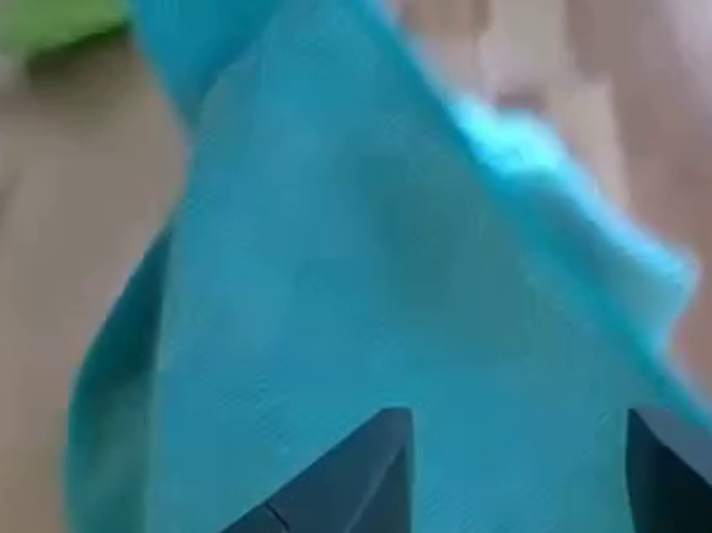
camera to the spot at pixel <212, 463> longer than camera to the spot at pixel <588, 8>? Yes or no? Answer: no
Are the camera and the spot at pixel <29, 120> separated by more than 20 cm? Yes or no? Answer: yes
Is the spot at pixel <692, 217> less than 40 cm away from where the picture was taken? Yes or no? Answer: yes
Can you tell how far the spot at pixel <461, 388> is from the camera, in centimeters? Number only. Answer: 17
If you measured straight from the spot at pixel <583, 529> to the spot at pixel <461, 388> with a ruler, what would you get, in centimeters? Number only. Answer: 4
Now determine: the spot at pixel <583, 529> or the spot at pixel <316, 468>, which is farther from the camera? Answer: spot at pixel <583, 529>
